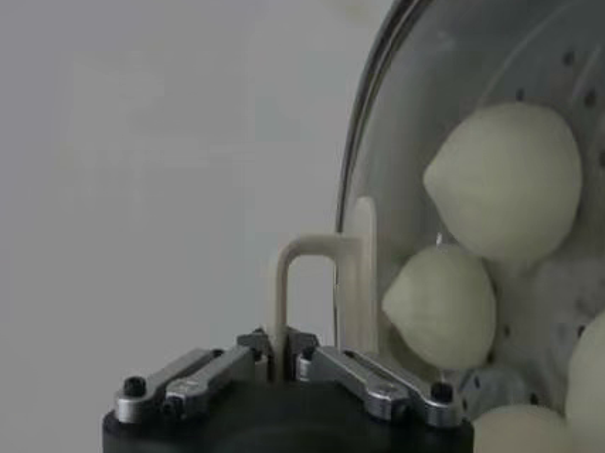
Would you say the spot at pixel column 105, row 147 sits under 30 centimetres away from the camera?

No.

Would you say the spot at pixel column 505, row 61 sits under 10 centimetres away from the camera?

No.

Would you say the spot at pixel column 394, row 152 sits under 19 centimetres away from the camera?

No.

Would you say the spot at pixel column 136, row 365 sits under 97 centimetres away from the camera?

Yes.

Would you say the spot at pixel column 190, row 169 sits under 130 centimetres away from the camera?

Yes.

